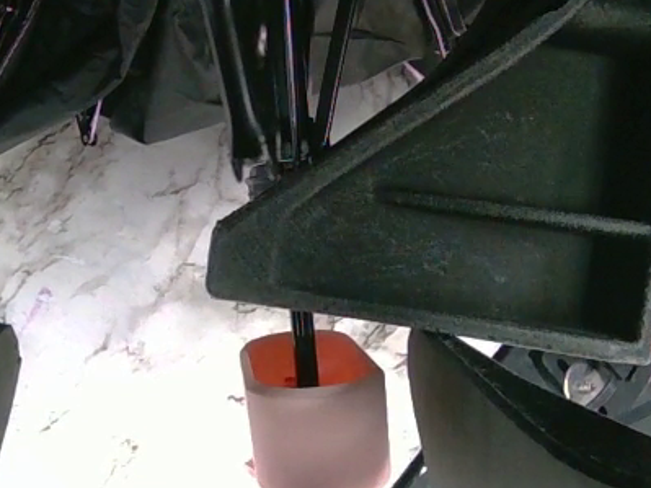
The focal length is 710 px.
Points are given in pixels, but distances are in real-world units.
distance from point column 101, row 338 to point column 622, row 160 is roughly 253 millimeters
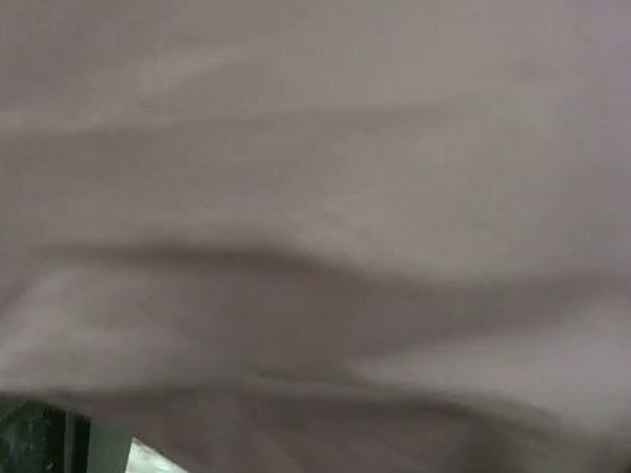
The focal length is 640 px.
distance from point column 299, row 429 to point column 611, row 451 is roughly 41 millimeters
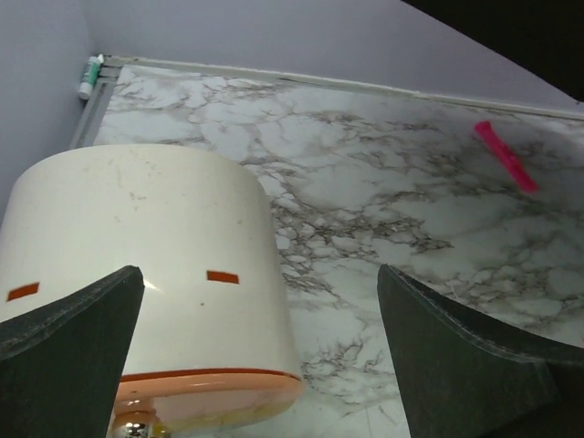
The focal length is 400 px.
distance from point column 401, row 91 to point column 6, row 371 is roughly 806 millimeters
